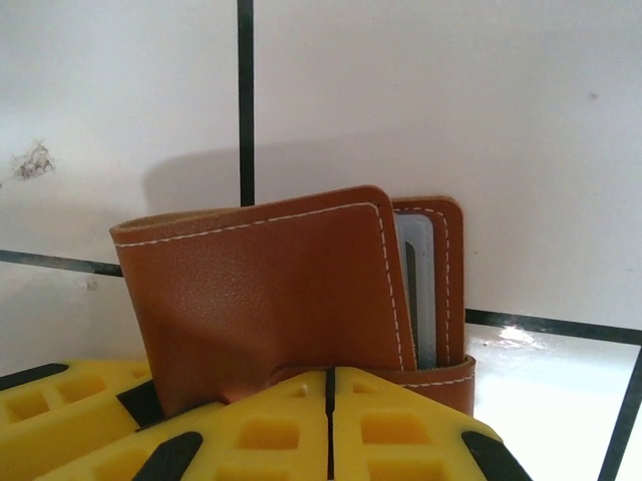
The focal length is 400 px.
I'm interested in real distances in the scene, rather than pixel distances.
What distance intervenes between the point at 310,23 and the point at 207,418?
77mm

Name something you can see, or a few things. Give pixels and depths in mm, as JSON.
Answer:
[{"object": "clasp strap", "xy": [441, 379], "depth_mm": 85}]

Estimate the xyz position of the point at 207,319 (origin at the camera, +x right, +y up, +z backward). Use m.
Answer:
(-0.025, -0.017, -0.089)

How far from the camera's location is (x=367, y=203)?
0.078 meters

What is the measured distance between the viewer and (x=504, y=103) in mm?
77

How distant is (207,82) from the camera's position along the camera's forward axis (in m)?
0.087

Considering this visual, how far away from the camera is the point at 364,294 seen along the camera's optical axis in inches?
3.29

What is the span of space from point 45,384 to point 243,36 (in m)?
0.099

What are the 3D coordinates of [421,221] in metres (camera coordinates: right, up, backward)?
(0.022, 0.005, -0.085)

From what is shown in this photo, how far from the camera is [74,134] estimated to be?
9.7 centimetres

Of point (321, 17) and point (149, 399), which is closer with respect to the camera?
point (321, 17)

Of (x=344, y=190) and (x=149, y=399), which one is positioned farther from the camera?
(x=149, y=399)

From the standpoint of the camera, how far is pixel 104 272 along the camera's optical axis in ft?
0.354

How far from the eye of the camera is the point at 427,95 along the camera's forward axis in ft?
0.260

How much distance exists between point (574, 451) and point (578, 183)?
0.220ft

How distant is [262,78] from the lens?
8.4cm

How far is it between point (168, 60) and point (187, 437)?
0.076 m
